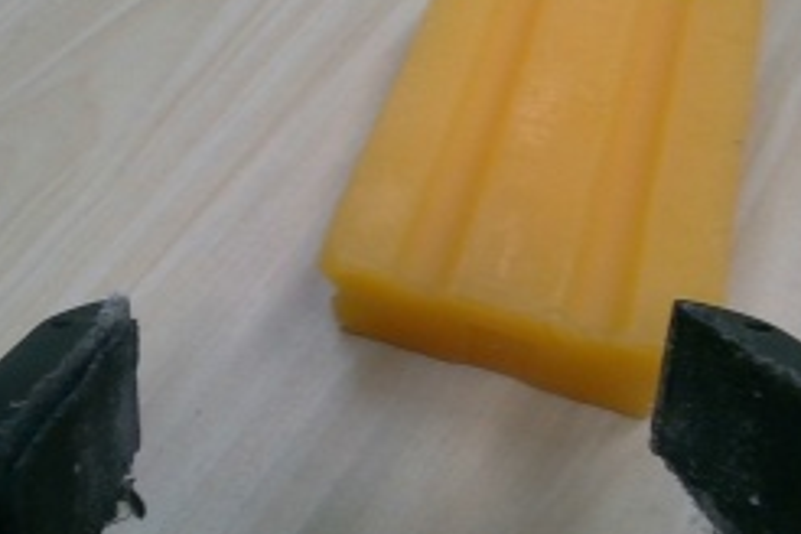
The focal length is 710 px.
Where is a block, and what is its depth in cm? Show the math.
Position in the image: (535, 219)
Edges: (390, 95), (733, 198)
Size in the image = √((733 - 390)² + (198 - 95)²) = 358 px
Physical size ≈ 7.0 cm
Distance from the camera = focal length · physical size / size in the image = 710 · 7.0 / 358 = 13.9 cm
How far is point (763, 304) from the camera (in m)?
0.153
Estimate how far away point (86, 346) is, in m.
0.080
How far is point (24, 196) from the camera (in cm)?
19.0
